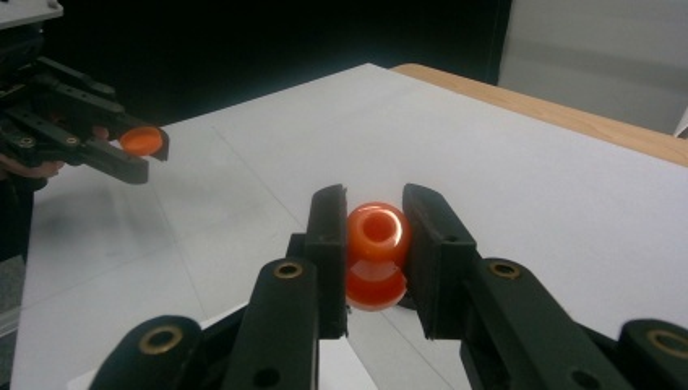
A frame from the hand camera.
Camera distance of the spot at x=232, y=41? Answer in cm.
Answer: 72.5 centimetres
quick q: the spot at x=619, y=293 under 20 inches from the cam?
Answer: yes
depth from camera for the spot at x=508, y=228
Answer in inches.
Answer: 10.4 inches
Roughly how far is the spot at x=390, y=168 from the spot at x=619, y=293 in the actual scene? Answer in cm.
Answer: 20.0 centimetres
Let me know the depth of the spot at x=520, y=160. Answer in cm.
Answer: 33.3 centimetres
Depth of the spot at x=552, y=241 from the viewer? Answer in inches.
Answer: 9.8 inches
